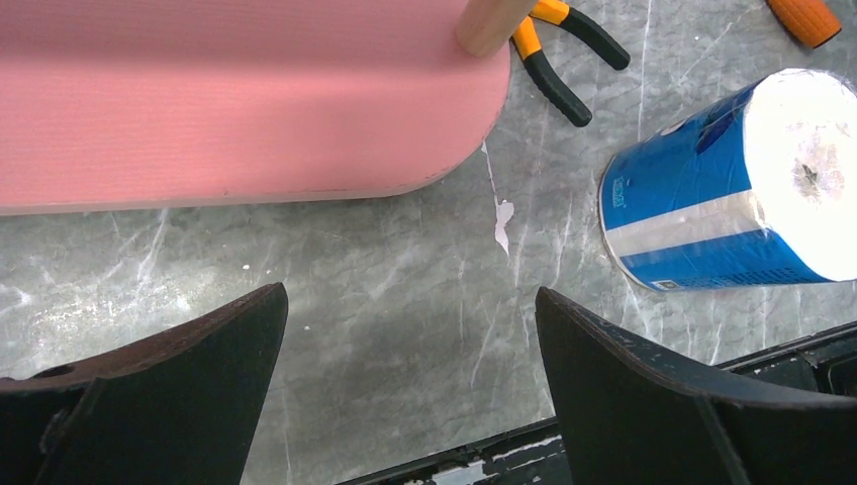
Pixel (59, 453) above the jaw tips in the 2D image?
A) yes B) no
B

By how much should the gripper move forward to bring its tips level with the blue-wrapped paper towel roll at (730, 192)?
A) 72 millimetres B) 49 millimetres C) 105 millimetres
A

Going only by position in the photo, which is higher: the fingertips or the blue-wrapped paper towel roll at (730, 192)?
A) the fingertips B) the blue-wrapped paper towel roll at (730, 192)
B

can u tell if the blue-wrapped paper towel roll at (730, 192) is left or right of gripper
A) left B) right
B

